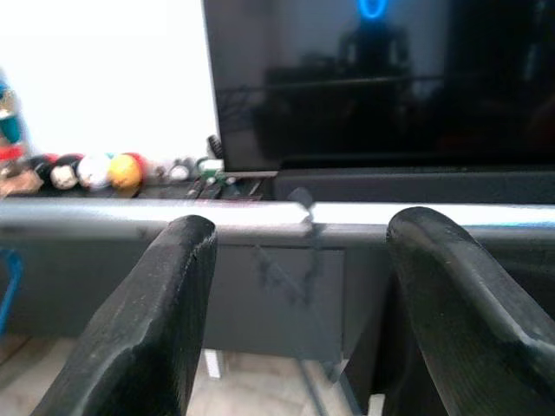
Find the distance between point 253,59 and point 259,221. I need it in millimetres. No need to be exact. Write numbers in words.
Seven hundred eight millimetres.
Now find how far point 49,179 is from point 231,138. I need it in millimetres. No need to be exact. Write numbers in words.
Six hundred four millimetres.
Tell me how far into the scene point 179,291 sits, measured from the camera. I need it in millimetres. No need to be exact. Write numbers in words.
Sixty-five millimetres.
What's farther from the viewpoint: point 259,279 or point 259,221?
Point 259,279.
